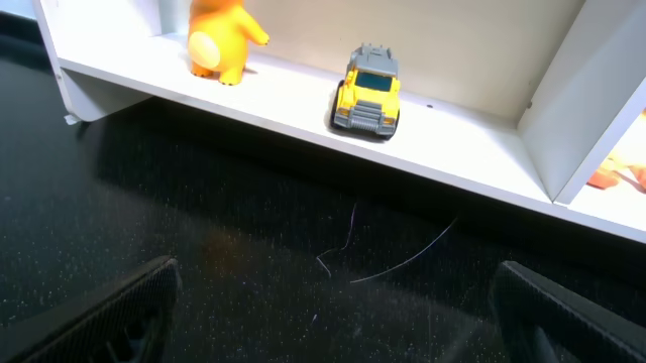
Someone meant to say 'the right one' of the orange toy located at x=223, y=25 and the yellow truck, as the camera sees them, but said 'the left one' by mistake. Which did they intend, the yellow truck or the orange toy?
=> The yellow truck.
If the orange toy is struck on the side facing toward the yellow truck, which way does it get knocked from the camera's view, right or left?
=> Left.
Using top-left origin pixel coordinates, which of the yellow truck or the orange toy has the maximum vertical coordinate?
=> The yellow truck.
